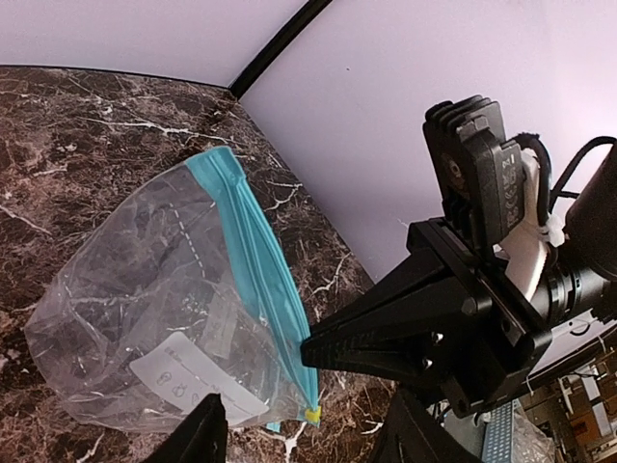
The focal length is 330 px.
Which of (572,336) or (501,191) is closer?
(501,191)

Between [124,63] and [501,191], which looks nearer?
[501,191]

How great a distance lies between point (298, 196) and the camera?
651 millimetres

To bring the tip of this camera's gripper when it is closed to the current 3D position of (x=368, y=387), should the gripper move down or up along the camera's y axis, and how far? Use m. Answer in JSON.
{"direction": "down", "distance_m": 0.179}

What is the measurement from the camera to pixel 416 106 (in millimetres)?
616

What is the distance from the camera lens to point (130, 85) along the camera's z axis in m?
0.47

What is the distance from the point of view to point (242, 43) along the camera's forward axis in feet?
2.14

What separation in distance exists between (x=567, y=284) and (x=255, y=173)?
1.710ft

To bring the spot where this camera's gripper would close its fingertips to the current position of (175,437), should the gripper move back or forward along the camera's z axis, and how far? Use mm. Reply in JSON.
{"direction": "back", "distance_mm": 28}

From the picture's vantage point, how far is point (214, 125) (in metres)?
0.58

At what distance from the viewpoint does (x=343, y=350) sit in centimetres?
14.8

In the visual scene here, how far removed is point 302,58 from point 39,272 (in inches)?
27.44

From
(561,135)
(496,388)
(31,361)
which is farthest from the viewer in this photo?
(561,135)

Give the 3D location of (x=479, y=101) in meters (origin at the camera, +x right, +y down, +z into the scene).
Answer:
(0.062, -0.046, 0.097)

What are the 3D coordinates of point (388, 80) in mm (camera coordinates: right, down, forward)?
(185, -322, 633)

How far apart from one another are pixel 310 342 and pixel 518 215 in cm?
10.5

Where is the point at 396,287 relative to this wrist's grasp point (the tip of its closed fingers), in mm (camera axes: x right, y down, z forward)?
(43, -28, 57)

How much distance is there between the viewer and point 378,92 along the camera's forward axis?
64.7 cm

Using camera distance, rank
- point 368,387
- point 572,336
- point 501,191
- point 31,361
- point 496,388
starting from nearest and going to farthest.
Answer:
point 501,191 < point 496,388 < point 31,361 < point 368,387 < point 572,336

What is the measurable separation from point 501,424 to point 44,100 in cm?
108.1

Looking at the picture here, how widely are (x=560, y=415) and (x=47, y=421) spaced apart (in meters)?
4.60

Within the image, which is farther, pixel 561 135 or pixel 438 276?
pixel 561 135

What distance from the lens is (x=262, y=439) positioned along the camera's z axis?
29.1 centimetres

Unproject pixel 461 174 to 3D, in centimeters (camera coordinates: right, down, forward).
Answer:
(5.7, -2.1, 10.6)

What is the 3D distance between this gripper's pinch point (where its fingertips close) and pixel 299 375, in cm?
6.5

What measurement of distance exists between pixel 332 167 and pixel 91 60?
54.0 centimetres

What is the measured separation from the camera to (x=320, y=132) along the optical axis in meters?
0.73
